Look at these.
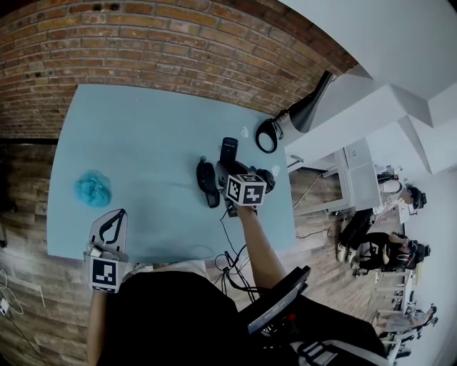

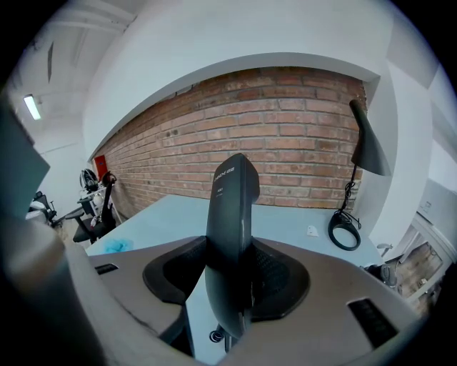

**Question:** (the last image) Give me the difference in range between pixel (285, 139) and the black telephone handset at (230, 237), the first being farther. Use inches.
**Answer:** 14.1 in

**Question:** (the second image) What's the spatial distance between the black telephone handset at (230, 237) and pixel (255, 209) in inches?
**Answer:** 19.8 in

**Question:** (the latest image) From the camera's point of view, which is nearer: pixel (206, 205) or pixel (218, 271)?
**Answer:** Pixel (218, 271)

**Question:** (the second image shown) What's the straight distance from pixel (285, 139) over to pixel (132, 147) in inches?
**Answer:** 50.6 in

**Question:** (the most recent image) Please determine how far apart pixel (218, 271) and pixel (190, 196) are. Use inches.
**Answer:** 28.4 in

